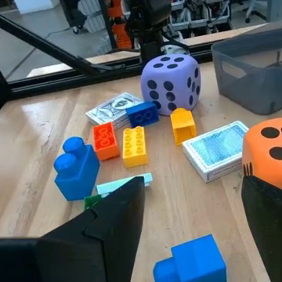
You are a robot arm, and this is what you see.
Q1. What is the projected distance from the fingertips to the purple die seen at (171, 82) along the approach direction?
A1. About 29.8 centimeters

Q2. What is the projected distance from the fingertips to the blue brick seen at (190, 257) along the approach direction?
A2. About 6.9 centimeters

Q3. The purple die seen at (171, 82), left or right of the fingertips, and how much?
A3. Left: 0.7 centimeters

